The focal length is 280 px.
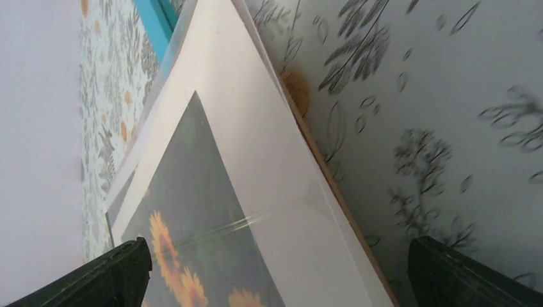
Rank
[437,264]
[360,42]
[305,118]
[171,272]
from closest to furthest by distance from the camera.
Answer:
[437,264], [360,42], [305,118], [171,272]

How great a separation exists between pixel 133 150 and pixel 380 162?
268 millimetres

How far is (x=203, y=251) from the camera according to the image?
190 millimetres

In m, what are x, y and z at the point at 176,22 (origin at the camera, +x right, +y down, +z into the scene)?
(-0.066, -0.089, 0.189)

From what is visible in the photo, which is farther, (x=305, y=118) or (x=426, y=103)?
(x=305, y=118)

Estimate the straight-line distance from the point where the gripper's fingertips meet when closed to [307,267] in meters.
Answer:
0.04

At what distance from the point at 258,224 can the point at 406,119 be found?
89mm

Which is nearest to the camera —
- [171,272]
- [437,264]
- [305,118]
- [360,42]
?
[437,264]

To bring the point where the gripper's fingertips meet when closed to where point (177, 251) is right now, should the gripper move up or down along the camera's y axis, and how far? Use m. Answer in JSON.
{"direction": "down", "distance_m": 0.046}

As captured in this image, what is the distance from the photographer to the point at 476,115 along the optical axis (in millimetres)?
81

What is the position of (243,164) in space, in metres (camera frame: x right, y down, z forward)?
(-0.016, 0.007, 0.152)

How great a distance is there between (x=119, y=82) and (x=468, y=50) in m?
0.33

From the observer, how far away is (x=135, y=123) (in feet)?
0.94

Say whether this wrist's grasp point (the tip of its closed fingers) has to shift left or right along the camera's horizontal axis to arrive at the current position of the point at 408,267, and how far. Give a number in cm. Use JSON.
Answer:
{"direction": "right", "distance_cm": 4.5}

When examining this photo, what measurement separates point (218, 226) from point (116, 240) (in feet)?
0.98

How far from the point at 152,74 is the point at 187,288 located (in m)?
0.18

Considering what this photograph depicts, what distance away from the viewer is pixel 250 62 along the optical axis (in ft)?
0.47

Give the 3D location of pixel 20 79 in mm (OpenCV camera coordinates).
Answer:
(-370, -107, 403)

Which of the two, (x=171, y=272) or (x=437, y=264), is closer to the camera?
(x=437, y=264)

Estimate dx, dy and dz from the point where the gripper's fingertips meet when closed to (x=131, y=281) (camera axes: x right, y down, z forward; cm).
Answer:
(-4.5, 0.5, -1.1)

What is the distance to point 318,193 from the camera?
0.399 feet

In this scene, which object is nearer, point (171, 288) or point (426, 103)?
point (426, 103)

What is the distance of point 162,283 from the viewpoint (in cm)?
26.5

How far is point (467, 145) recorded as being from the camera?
84 millimetres

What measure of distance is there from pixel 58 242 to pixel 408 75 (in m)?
0.74

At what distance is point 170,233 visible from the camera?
0.23 m

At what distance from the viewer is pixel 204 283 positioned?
19.4cm
